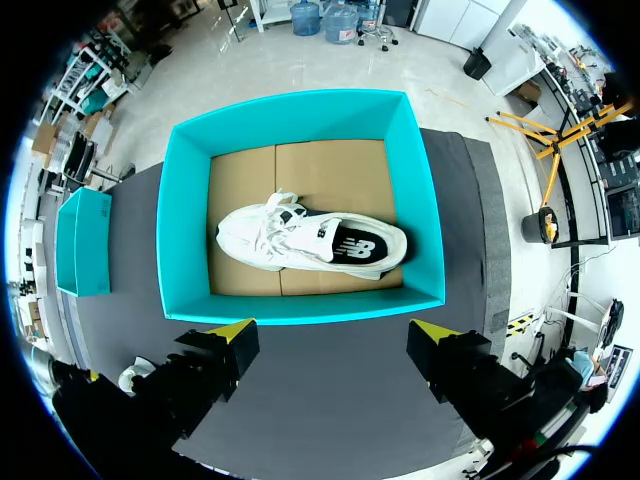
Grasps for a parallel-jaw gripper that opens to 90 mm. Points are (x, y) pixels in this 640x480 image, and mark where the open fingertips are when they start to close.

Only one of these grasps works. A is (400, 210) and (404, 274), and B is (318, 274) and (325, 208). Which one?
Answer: B

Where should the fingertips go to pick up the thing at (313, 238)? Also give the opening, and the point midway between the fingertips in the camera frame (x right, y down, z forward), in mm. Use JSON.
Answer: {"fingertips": [[303, 276], [316, 208]], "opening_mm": 87, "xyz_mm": [-30, -5, 264]}

